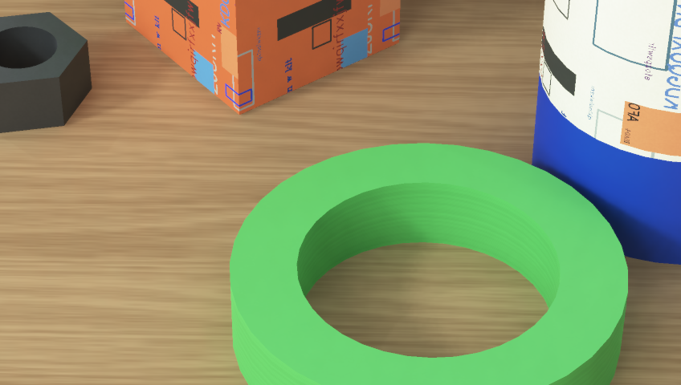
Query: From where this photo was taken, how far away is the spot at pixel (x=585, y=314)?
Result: Approximately 55.4 cm
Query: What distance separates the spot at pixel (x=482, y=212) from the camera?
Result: Approximately 60.0 cm
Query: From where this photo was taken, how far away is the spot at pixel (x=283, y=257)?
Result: Approximately 57.2 cm
